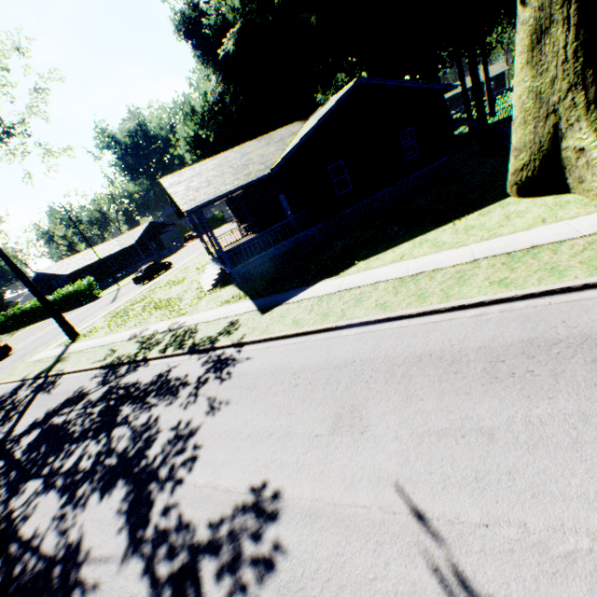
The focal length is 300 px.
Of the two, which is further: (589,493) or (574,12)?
(574,12)

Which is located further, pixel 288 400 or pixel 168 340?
pixel 168 340

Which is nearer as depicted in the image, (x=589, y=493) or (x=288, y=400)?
(x=589, y=493)

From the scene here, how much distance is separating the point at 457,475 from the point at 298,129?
19.4m

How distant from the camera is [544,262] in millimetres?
6730

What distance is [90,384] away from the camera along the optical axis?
1214 cm

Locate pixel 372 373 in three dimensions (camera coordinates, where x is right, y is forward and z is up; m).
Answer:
(1.50, 6.02, -1.51)

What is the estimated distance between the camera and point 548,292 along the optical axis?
5.94m

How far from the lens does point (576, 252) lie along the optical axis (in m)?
6.59

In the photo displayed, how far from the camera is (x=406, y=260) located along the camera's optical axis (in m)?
9.89

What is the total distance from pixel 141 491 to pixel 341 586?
4.35m

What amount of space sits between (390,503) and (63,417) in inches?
452

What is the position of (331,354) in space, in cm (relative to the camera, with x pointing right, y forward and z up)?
(80, 720, -134)

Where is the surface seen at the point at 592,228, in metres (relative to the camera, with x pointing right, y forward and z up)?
(7.05, 7.15, 1.69)

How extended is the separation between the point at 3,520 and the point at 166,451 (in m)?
4.15

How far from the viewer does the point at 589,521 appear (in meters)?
2.94

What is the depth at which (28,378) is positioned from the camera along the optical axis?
55.4ft

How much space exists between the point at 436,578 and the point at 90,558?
539cm

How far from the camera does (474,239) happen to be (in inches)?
372

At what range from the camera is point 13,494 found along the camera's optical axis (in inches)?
293

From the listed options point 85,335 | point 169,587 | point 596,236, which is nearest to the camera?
point 169,587

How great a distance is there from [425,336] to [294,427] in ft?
10.9

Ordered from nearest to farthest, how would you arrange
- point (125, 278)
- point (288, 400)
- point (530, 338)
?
point (530, 338) < point (288, 400) < point (125, 278)
